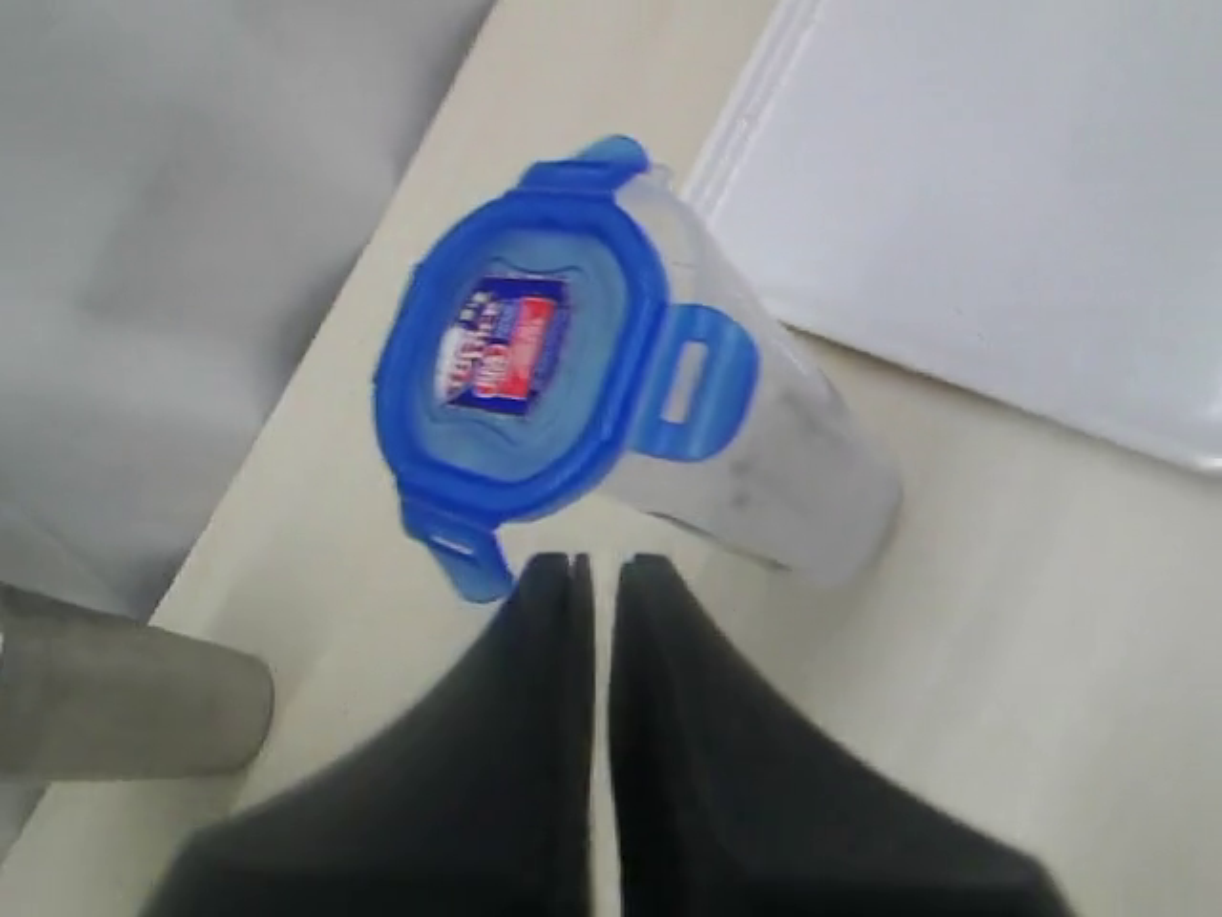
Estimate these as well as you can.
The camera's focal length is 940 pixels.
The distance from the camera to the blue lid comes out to 22.8 cm.
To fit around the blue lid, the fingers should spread 8.8 cm.
